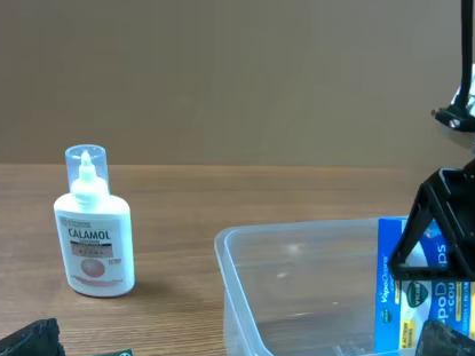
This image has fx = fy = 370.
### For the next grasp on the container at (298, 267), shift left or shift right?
right

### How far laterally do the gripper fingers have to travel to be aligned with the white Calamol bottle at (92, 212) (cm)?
left: 11.8

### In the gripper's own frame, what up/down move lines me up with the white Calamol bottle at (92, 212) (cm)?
down: 6.1

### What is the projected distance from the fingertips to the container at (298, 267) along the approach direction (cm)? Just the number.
20.0

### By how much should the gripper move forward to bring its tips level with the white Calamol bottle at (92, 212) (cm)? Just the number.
19.1

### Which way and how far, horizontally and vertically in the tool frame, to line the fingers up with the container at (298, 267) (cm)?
right: 5.0, then down: 12.0

